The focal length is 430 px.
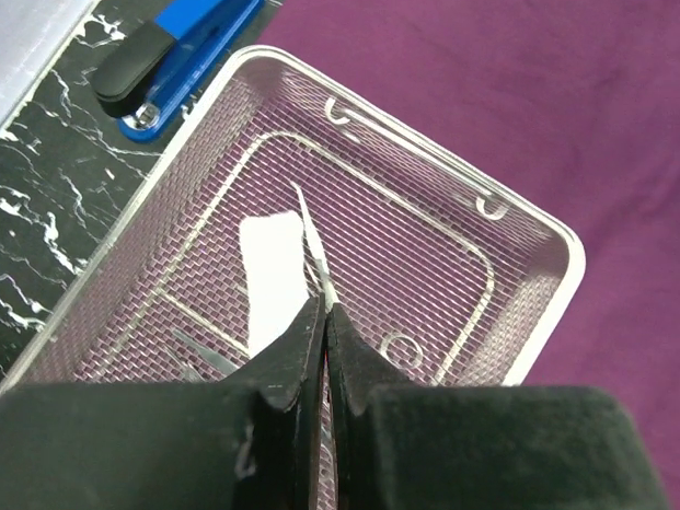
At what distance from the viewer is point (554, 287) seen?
0.859ft

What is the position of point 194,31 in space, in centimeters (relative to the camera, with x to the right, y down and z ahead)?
(-10.2, -15.6, 29.6)

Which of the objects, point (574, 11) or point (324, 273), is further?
point (574, 11)

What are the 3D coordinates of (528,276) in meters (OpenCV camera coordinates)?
(0.134, 0.015, 0.306)

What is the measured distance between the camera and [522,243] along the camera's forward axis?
0.967 feet

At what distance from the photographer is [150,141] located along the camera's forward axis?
325 mm

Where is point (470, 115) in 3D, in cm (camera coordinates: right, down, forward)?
(10.0, -10.7, 33.2)

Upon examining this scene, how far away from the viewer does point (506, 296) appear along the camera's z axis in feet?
1.04

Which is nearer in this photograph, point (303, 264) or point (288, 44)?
point (303, 264)

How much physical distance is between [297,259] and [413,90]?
0.526 feet

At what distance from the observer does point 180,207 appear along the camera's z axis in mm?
306

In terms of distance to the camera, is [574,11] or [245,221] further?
[574,11]

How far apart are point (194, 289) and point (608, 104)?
347 millimetres

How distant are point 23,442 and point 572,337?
13.84 inches

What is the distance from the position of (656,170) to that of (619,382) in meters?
0.16

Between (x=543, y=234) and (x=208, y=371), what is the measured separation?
0.24m

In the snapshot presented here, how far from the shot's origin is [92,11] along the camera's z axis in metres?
0.34

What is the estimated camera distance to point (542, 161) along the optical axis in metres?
0.33

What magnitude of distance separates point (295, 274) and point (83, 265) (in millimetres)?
164

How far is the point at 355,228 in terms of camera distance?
32.0cm

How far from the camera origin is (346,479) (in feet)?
0.20
